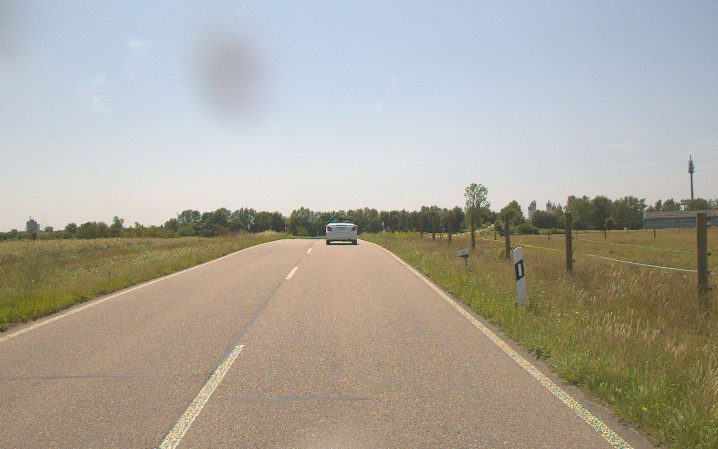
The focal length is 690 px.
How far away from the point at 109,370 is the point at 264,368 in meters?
1.51

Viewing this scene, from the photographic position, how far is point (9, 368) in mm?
6903

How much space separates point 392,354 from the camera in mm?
7382

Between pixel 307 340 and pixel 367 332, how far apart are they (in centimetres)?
88

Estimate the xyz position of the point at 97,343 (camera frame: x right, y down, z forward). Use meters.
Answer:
(-3.02, 1.31, 7.99)

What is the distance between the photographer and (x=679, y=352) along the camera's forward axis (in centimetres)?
682

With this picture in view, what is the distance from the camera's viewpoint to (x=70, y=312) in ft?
34.7

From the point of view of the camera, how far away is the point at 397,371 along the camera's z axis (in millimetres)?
6637

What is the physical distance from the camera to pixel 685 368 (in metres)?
5.70

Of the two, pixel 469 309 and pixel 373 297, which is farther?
pixel 373 297

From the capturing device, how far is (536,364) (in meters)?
6.97

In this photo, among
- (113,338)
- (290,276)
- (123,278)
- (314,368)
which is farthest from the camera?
(290,276)

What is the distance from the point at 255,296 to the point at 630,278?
22.1 ft

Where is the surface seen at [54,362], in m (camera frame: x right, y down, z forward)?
(-3.12, 1.35, 7.08)

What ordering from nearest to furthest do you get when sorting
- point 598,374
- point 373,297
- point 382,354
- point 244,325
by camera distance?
point 598,374 < point 382,354 < point 244,325 < point 373,297

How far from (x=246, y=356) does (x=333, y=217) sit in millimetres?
31214

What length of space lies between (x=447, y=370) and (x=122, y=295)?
7925 mm

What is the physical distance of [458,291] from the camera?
12746 millimetres

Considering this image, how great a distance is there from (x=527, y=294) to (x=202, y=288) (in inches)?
260

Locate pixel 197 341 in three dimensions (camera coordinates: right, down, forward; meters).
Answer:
(-1.87, 1.30, 8.03)

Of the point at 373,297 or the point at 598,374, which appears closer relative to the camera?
the point at 598,374

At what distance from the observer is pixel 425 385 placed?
6.22 metres

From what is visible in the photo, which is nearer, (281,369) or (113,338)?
(281,369)
